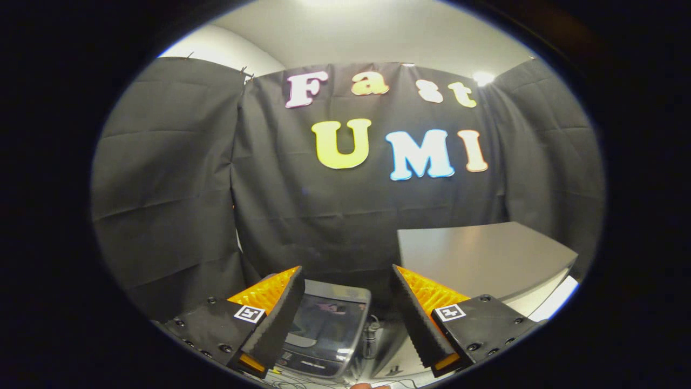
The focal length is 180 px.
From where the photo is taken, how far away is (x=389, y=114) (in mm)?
894

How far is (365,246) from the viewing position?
0.921 meters

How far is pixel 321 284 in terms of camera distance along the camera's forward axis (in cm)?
47.8

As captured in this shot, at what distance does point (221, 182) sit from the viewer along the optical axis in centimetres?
72.8

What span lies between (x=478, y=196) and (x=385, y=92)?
927 mm

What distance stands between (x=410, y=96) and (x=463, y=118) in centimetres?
39.0

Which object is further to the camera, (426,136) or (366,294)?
(426,136)

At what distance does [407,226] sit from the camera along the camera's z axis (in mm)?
913

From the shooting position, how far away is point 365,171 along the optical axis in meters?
0.932

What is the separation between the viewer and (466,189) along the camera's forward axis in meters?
0.870

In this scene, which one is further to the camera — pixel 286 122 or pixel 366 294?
pixel 286 122

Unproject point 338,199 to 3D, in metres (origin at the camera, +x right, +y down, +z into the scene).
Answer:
(-0.065, -0.013, 0.931)

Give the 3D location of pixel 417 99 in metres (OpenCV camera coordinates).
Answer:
(0.414, -0.729, 0.870)

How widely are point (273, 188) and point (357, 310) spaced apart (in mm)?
770

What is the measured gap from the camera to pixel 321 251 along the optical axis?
0.913 meters

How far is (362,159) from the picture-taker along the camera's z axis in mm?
934

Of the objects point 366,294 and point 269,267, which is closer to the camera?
point 366,294

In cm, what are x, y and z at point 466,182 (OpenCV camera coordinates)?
(67.7, -13.0, 86.8)

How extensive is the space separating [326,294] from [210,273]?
0.633 m

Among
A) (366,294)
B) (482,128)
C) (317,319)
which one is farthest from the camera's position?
(482,128)

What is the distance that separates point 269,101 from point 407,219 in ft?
3.758

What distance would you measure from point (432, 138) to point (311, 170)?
718mm

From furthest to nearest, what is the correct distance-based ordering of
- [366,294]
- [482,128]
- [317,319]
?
[482,128], [366,294], [317,319]
